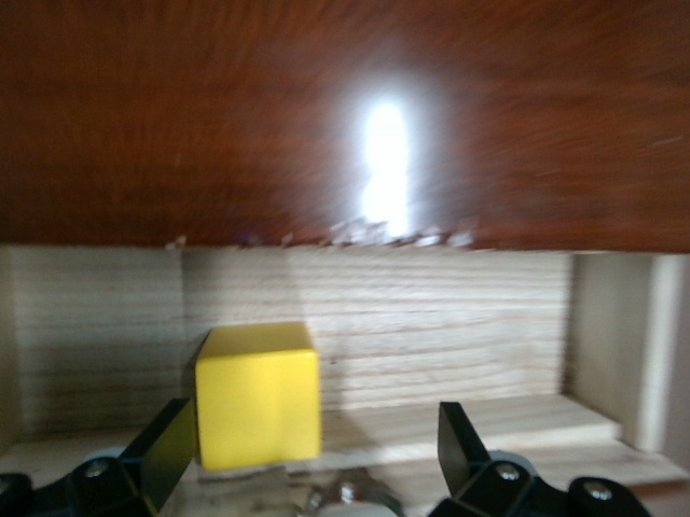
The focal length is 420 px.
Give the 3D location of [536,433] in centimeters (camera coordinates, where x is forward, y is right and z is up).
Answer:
(21.5, 9.8, -9.0)

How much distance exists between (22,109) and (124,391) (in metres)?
0.144

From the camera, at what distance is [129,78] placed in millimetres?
118

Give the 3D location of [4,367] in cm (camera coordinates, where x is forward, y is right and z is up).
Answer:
(18.9, -15.7, -4.9)

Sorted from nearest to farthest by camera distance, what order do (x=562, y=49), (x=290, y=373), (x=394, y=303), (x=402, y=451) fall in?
1. (x=562, y=49)
2. (x=290, y=373)
3. (x=402, y=451)
4. (x=394, y=303)

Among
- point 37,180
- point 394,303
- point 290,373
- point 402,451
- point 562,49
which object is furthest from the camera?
point 394,303

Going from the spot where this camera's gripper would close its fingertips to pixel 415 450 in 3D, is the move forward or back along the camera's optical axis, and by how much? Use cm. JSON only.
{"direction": "forward", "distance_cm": 3.8}

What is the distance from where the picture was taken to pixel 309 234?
13.1 cm

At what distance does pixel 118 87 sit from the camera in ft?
0.385

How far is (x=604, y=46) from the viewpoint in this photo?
0.148 meters

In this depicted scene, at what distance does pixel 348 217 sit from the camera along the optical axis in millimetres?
133

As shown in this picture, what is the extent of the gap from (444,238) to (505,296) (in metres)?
0.122

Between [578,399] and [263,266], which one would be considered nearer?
[263,266]

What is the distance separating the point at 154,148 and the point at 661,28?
18.2 centimetres

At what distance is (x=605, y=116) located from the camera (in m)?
0.150

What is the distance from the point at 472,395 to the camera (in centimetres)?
24.5

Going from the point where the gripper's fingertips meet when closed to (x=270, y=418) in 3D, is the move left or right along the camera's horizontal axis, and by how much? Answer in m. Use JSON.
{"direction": "left", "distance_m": 0.022}

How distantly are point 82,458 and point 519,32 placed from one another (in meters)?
0.248

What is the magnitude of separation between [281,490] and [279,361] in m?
0.057

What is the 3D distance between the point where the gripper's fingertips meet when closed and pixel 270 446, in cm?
3.1

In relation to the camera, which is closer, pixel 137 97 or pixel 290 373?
pixel 137 97

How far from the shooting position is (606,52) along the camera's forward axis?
148mm

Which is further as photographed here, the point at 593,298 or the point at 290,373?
the point at 593,298

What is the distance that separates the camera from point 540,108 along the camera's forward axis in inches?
5.69

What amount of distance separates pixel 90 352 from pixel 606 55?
25.5cm

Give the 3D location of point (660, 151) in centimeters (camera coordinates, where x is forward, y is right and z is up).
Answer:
(15.7, 11.9, 4.1)

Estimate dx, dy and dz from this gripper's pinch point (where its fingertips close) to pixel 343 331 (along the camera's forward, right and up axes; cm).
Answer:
(6.2, 0.8, 2.1)
